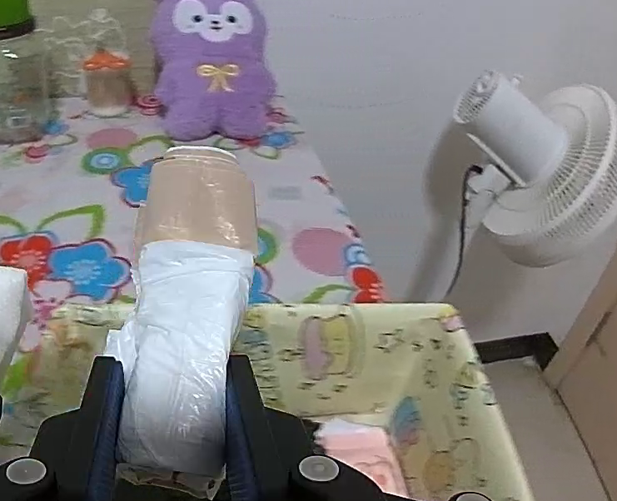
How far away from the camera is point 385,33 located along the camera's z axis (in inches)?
27.19

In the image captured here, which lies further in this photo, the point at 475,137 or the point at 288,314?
the point at 475,137

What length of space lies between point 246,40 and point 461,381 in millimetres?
455

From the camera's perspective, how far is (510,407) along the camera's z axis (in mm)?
1251

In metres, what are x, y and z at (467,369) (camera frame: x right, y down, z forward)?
(0.075, 0.053, 0.225)

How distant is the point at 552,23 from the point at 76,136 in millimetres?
764

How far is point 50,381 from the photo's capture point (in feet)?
0.63

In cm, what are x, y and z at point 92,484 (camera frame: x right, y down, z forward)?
(-3.3, 3.8, 7.1)

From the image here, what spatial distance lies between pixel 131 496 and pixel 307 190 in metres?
0.37

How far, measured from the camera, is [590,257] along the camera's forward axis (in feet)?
3.74

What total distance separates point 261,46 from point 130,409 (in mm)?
537

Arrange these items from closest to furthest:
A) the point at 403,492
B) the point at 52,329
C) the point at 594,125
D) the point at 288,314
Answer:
the point at 52,329 < the point at 288,314 < the point at 403,492 < the point at 594,125

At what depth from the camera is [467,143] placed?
848 mm

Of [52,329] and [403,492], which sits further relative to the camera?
[403,492]

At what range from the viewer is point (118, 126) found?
1.828ft

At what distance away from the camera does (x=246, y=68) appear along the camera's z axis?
1.785ft

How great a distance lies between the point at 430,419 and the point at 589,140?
1.771ft

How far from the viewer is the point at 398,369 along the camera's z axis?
26.6cm

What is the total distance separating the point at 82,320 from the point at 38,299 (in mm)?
157

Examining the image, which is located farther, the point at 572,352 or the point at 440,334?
the point at 572,352

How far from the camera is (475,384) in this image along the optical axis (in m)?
0.22

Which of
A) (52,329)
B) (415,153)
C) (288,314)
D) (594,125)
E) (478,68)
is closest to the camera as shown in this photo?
(52,329)

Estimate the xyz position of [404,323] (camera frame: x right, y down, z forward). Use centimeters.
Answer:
(4.8, 3.5, 24.7)
